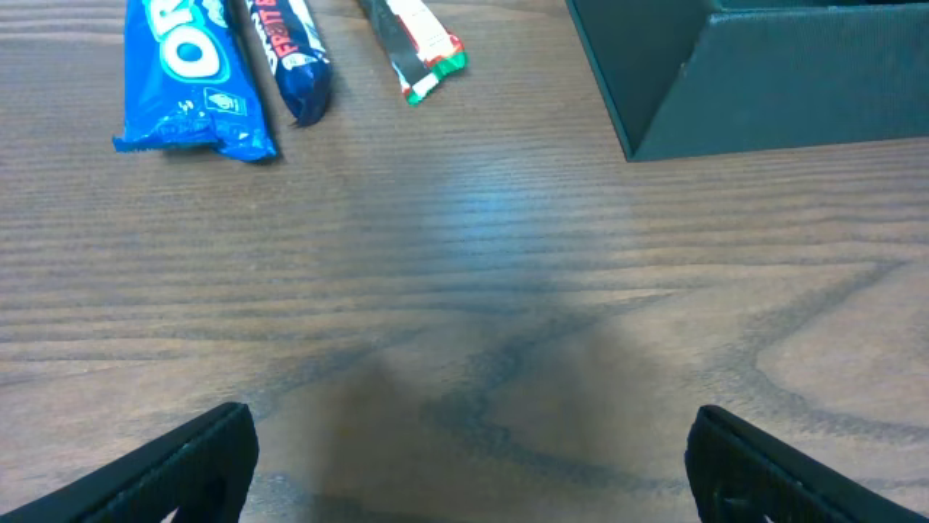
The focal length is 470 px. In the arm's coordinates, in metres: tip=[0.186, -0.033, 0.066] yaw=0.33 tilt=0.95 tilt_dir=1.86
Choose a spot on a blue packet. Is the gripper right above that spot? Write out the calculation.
Blue packet: at (295, 51)
Where the gripper would land: (450, 464)
Gap right in the picture ~ -0.075 m
Gap up in the picture ~ 0.169 m
Picture right, in the arm's axes = (cos(yaw), sin(yaw)) = (cos(0.33), sin(0.33)) = (0.946, 0.324)
Picture up, in the arm's axes = (-sin(yaw), cos(yaw)) = (-0.324, 0.946)
Move = gap right * picture right + gap up * picture up = -0.075 * (0.946, 0.324) + 0.169 * (-0.324, 0.946) = (-0.126, 0.136) m
Target = tip + move = (0.186, -0.033) + (-0.126, 0.136) = (0.060, 0.103) m
Distance to move = sqrt((-0.126)**2 + 0.136**2) = 0.185 m
Lined up (within 0.02 m)? 0.185 >= 0.02, so no
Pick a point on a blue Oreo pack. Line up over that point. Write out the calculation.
Blue Oreo pack: at (192, 96)
Where the gripper would land: (450, 464)
Gap right in the picture ~ -0.112 m
Gap up in the picture ~ 0.138 m
Picture right, in the arm's axes = (cos(yaw), sin(yaw)) = (cos(0.33), sin(0.33)) = (0.946, 0.324)
Picture up, in the arm's axes = (-sin(yaw), cos(yaw)) = (-0.324, 0.946)
Move = gap right * picture right + gap up * picture up = -0.112 * (0.946, 0.324) + 0.138 * (-0.324, 0.946) = (-0.151, 0.094) m
Target = tip + move = (0.186, -0.033) + (-0.151, 0.094) = (0.035, 0.061) m
Distance to move = sqrt((-0.151)**2 + 0.094**2) = 0.178 m
Already lined up (within 0.02 m)? 0.178 >= 0.02, so no
